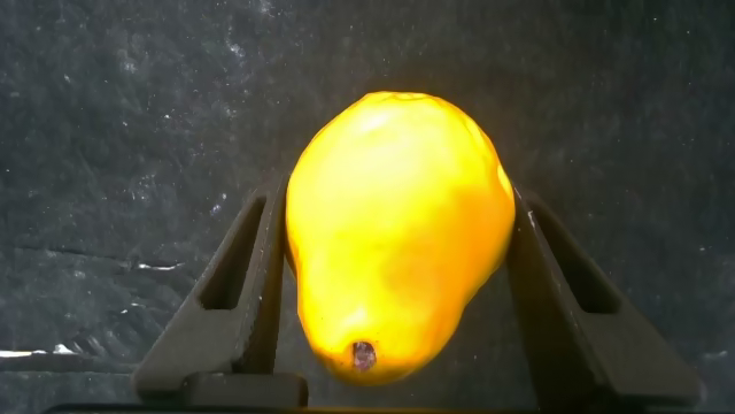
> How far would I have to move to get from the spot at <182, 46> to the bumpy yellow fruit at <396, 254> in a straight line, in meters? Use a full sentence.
The distance from the spot at <182, 46> to the bumpy yellow fruit at <396, 254> is 0.104 m.
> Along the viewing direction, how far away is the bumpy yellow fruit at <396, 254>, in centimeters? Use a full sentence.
The bumpy yellow fruit at <396, 254> has a depth from the camera of 8.4 cm.
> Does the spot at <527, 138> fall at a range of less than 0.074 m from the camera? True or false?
False
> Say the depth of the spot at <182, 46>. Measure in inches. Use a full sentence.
From the viewpoint of this photo, the spot at <182, 46> is 4.9 in away.
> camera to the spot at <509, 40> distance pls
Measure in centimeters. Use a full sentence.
Relative to the camera, the spot at <509, 40> sits at a depth of 12.3 cm.
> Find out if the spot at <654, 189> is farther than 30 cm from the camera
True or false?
False
